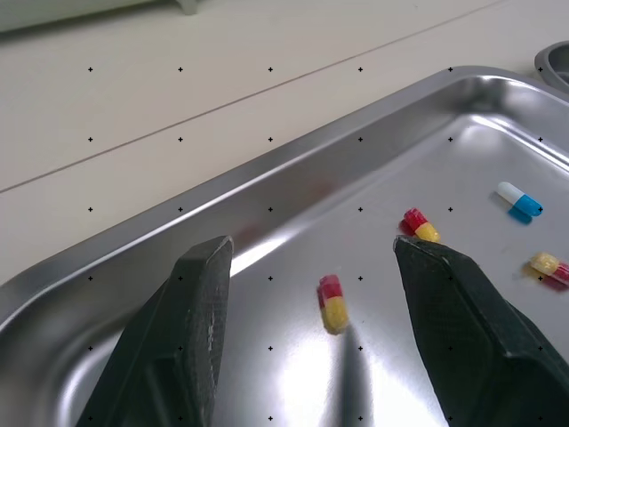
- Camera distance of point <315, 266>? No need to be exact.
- 138 millimeters
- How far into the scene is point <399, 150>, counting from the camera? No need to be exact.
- 178 millimeters
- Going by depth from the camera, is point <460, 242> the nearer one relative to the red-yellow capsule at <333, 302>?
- No
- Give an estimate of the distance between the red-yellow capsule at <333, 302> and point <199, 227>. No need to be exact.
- 55 millimeters
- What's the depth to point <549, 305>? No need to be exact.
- 140 millimeters
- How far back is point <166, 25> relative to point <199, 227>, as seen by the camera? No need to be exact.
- 132 millimeters
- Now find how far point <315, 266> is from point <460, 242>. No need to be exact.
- 69 millimeters
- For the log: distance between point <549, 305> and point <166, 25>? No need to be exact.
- 285 millimeters
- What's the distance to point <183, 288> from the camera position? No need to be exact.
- 68 millimeters
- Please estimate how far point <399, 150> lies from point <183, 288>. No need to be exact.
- 142 millimeters
